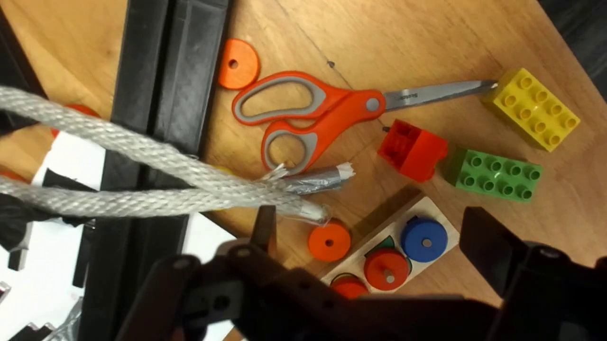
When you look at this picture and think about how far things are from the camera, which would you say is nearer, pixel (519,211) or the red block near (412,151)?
The red block near (412,151).
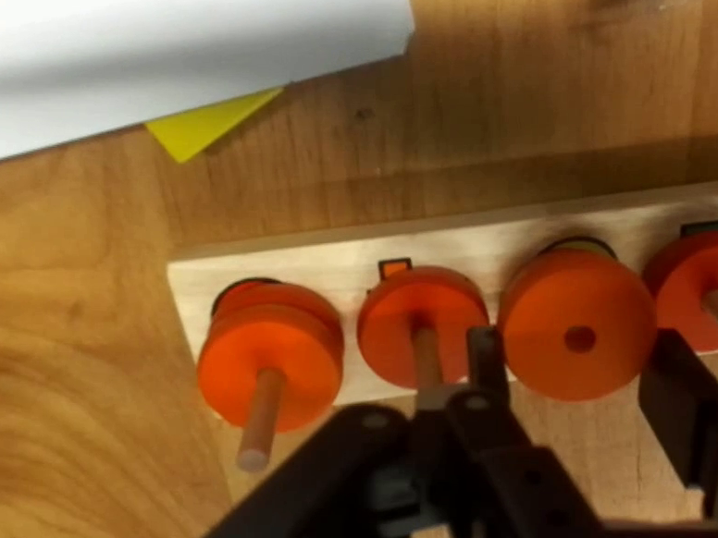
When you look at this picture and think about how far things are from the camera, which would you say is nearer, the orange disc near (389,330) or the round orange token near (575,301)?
The round orange token.
